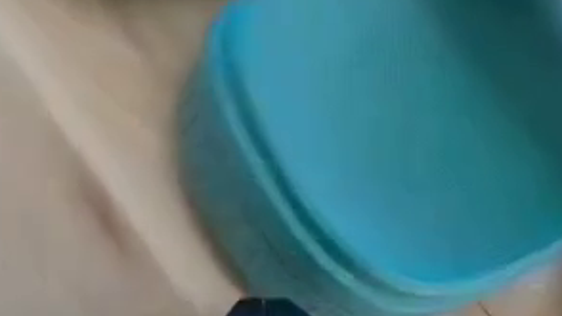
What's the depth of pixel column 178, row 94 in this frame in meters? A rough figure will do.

Approximately 0.14 meters

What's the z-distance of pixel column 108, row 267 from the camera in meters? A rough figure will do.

Approximately 0.11 meters

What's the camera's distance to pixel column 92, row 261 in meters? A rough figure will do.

Approximately 0.11 meters

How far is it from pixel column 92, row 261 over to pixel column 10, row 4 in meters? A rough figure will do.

Approximately 0.06 meters

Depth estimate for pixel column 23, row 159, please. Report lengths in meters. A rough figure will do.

Approximately 0.12 meters

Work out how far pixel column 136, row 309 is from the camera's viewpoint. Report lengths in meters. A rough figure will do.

Approximately 0.11 meters

